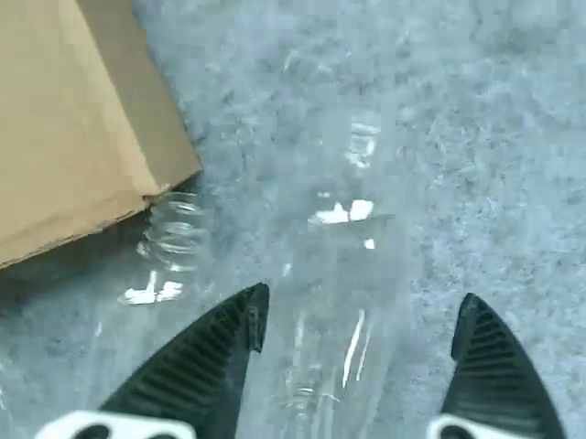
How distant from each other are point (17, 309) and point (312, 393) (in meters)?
0.12

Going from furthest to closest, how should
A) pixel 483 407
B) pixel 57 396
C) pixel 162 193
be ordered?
1. pixel 57 396
2. pixel 162 193
3. pixel 483 407

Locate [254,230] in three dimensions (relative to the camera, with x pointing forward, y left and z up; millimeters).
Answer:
(144, 17, -4)

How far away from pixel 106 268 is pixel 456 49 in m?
0.14

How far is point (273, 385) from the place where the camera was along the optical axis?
163mm

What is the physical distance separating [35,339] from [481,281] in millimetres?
170

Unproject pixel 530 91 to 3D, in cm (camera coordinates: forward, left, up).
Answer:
(12.7, -7.0, 4.0)

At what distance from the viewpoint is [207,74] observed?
0.13 meters

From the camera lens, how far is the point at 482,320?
10.8 centimetres

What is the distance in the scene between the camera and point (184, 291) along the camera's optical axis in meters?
0.15

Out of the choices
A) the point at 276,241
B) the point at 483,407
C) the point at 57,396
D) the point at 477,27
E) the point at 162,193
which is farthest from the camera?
the point at 57,396

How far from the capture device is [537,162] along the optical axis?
0.13m

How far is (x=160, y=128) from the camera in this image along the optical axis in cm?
11.6

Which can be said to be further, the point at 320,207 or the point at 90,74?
the point at 320,207

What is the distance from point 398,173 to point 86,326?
13.0cm

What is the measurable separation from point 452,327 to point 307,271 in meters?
0.06

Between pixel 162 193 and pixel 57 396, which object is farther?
pixel 57 396

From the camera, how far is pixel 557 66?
0.12 metres

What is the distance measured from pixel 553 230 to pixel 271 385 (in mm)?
117

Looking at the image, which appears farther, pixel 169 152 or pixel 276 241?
pixel 276 241

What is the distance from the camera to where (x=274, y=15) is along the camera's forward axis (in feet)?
0.41

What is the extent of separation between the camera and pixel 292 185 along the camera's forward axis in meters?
0.14

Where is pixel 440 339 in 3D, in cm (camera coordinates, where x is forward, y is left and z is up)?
(15.4, -5.1, -4.4)
